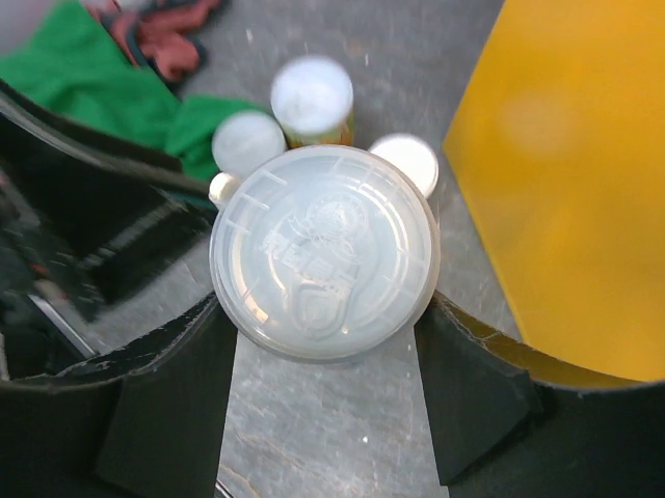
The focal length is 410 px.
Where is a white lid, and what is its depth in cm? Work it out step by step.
Pixel: (324, 244)
Edges: (224, 307), (422, 198)
Apparent span = sqrt((422 - 224)**2 + (307 - 198)**2) = 226 px
True span ~ 6.4 cm
Depth = focal length * true span / apparent span = 410 * 6.4 / 226 = 11.6 cm
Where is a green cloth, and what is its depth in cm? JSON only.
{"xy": [73, 70], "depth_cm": 41.3}
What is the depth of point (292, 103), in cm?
36.7
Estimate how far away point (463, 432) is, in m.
0.092
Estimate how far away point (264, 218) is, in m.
0.116
